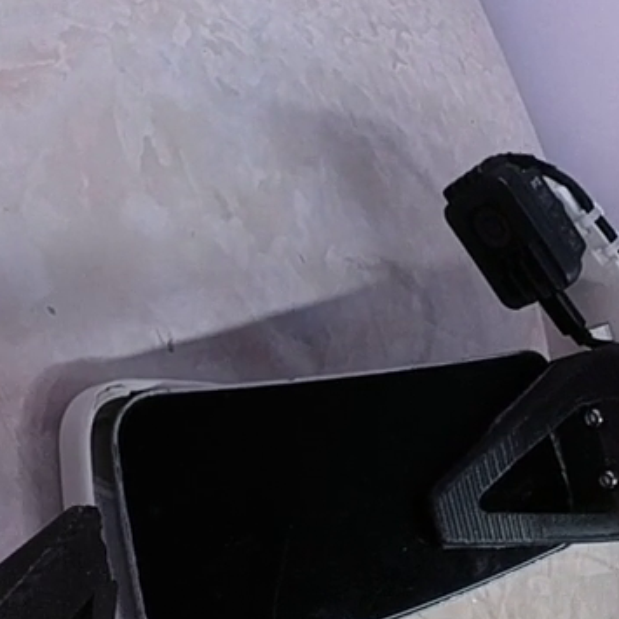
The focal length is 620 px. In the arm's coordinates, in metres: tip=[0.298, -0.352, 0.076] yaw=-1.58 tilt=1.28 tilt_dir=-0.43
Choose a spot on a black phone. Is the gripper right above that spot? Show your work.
Black phone: pixel (278, 525)
Where the gripper would land: (174, 554)
Error right in the image: about 0.023 m
Error up in the image: about 0.009 m
Image right, in the arm's axes = (cos(yaw), sin(yaw)) = (cos(-1.58), sin(-1.58)) = (-0.009, -1.000)
Image up, in the arm's axes = (-sin(yaw), cos(yaw)) = (1.000, -0.009)
Move = error right * image right + error up * image up = 0.023 * (-0.009, -1.000) + 0.009 * (1.000, -0.009) = (0.009, -0.023) m
New position = tip + move = (0.298, -0.352) + (0.009, -0.023) = (0.307, -0.375) m
Distance to move = sqrt(0.009^2 + (-0.023)^2) = 0.025 m
Lined up (within 0.02 m)? 0.025 >= 0.02, so no
